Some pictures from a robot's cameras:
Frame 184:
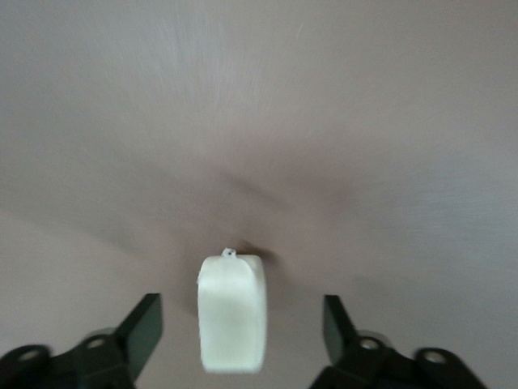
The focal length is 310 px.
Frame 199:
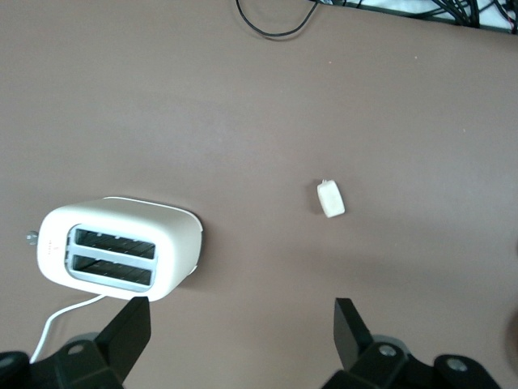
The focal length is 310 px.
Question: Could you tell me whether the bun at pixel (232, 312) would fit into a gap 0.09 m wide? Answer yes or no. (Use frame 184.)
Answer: yes

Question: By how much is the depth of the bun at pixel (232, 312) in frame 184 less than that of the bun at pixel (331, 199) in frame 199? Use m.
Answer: 0.395 m

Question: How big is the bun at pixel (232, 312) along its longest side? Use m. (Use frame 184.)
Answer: approx. 0.068 m

